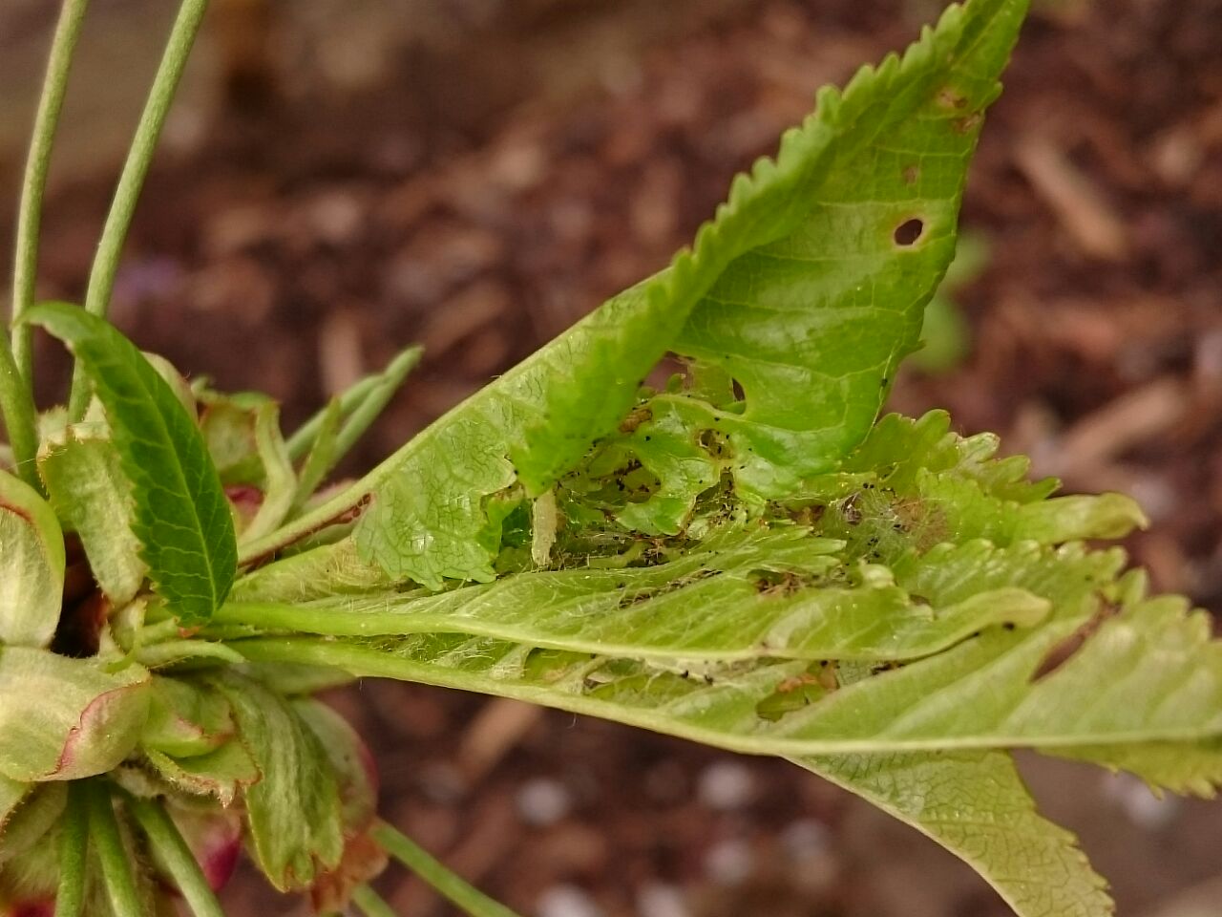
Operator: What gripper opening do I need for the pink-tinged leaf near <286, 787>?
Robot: 0.6 cm
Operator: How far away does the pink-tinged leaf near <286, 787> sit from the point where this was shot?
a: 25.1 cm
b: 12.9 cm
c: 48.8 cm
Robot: b
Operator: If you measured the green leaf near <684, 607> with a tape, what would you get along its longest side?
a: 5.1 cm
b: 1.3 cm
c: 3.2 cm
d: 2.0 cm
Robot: a
